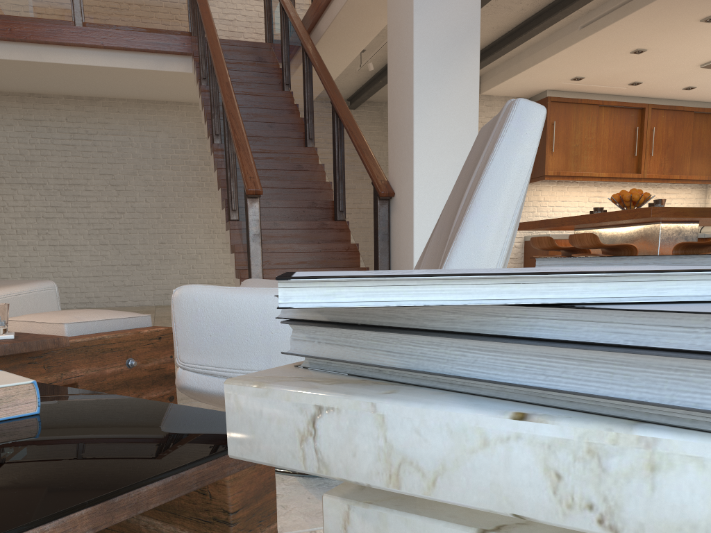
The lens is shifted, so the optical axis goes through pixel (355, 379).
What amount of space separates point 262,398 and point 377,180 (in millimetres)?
4003

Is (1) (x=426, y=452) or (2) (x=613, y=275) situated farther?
(1) (x=426, y=452)

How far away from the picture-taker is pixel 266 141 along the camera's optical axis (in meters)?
5.95

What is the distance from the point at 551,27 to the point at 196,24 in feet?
13.0

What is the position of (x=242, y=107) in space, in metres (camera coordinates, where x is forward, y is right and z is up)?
(6.30, -1.17, 2.82)

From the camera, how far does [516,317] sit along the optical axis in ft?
1.07

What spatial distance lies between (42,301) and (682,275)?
2943 mm

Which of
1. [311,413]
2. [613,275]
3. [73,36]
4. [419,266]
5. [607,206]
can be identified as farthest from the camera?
[607,206]

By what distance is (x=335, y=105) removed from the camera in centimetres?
488

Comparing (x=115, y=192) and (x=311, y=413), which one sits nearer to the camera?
(x=311, y=413)

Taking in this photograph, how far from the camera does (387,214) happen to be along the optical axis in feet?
13.7

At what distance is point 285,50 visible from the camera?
6.61 metres

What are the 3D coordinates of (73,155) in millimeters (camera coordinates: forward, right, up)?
(8310, -3875, 3079)

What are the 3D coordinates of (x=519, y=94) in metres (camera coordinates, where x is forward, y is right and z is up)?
(8.36, 2.27, 3.93)

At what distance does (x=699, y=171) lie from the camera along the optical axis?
30.1 ft

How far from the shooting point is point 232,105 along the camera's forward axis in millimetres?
4551

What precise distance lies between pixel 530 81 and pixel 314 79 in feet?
11.6

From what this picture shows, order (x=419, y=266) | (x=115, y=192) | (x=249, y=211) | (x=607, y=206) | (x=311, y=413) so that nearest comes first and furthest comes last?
(x=311, y=413), (x=419, y=266), (x=249, y=211), (x=115, y=192), (x=607, y=206)

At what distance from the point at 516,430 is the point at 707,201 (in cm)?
1133

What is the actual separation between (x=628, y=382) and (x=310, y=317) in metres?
0.23

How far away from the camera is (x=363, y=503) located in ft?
1.42

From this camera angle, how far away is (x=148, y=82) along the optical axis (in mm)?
7649

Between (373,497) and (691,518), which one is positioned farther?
(373,497)
